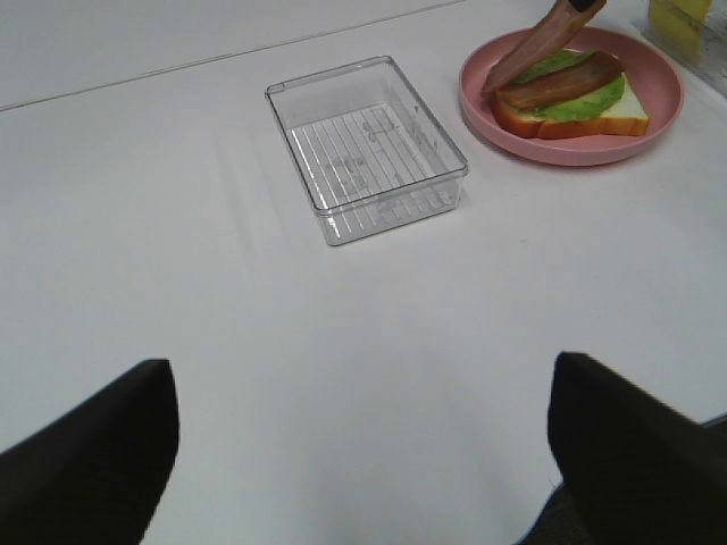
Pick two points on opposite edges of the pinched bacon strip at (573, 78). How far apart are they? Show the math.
True span: about 12.0 cm
Edges: (508, 103), (619, 62)
Span in pixels = sqrt((619 - 508)^2 + (103 - 62)^2) = 118 px
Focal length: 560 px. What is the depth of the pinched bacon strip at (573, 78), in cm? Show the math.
Distance from the camera = focal length * true span / span in pixels = 560 * 12.0 / 118 = 56.9 cm
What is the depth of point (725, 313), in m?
0.407
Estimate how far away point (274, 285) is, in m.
0.451
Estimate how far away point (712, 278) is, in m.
0.427
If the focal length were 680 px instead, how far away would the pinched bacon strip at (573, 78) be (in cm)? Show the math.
Distance from the camera = focal length * true span / span in pixels = 680 * 12.0 / 118 = 69.2 cm
